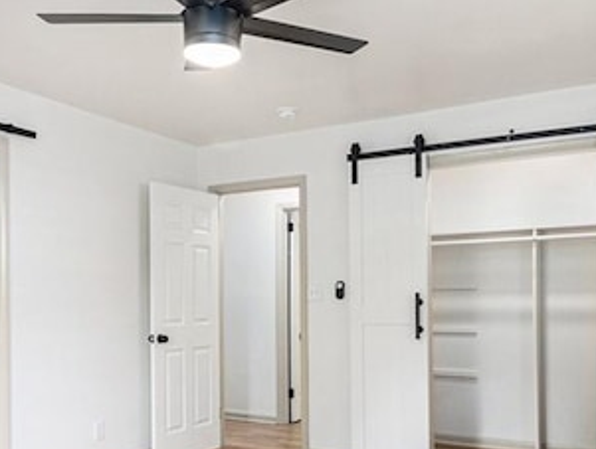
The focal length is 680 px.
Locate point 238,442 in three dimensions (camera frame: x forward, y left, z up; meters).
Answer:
(5.73, 0.52, -1.89)

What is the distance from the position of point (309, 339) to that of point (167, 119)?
6.26ft

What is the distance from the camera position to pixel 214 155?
18.7 ft

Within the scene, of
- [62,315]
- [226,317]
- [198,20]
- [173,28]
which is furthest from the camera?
[226,317]

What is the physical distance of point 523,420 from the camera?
17.8 ft

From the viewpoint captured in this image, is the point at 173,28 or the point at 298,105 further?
the point at 298,105

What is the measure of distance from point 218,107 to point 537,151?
2.08m

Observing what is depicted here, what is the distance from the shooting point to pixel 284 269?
6849 millimetres

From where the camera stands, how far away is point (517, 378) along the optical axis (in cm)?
548

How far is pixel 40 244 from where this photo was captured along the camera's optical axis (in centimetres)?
417

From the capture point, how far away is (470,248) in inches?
229

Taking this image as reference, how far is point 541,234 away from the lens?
5.44 meters

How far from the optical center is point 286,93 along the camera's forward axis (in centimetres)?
440

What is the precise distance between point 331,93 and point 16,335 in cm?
243

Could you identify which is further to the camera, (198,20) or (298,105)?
(298,105)

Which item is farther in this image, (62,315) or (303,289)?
(303,289)

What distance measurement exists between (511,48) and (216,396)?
334cm

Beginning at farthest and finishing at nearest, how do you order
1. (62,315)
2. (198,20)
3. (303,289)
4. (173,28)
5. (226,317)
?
(226,317) > (303,289) > (62,315) > (173,28) > (198,20)

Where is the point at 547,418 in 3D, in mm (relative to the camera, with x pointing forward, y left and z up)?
(5344, -1917, -1515)

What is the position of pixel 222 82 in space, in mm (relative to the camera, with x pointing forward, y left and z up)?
(4131, 454, 819)

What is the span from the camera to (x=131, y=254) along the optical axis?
4.95m

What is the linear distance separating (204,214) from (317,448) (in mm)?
2034

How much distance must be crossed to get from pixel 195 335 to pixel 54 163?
1.72 metres
